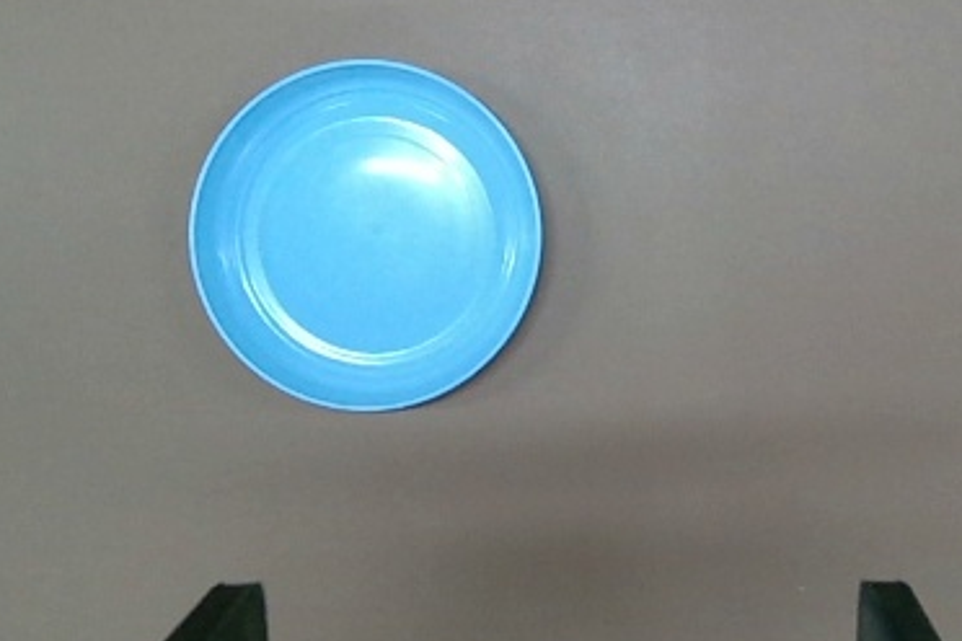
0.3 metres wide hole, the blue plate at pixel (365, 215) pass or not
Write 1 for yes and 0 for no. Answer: 1
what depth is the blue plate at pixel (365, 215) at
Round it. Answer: That's 23 inches.
